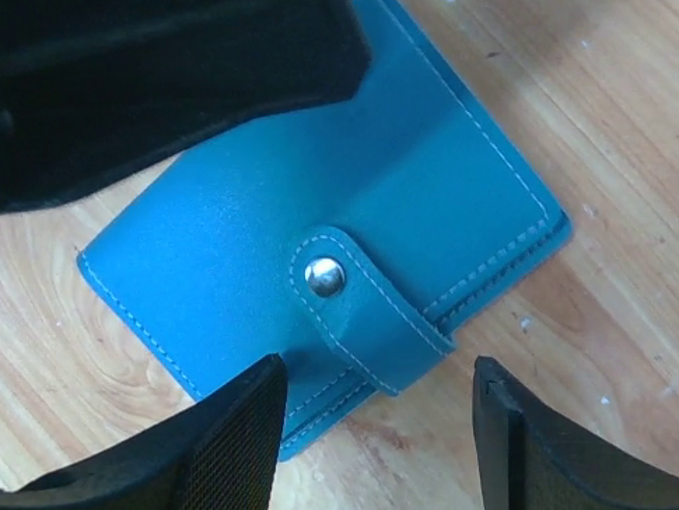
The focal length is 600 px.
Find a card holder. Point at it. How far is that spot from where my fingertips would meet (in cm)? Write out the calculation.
Where the fingertips would meet: at (378, 371), depth ≈ 14.9 cm
Card holder: at (340, 226), depth ≈ 14.5 cm
Forward = object depth - fingertip depth = 14.5 - 14.9 = -0.4 cm
Right of the fingertips ≈ -0.9 cm
Down from the fingertips ≈ -3.5 cm
Total distance = sqrt(forward^2 + right^2 + down^2) = sqrt((-0.4)^2 + (-0.9)^2 + (-3.5)^2) = 3.6 cm
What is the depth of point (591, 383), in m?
0.158
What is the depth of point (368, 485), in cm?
17.0
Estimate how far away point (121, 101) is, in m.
0.095
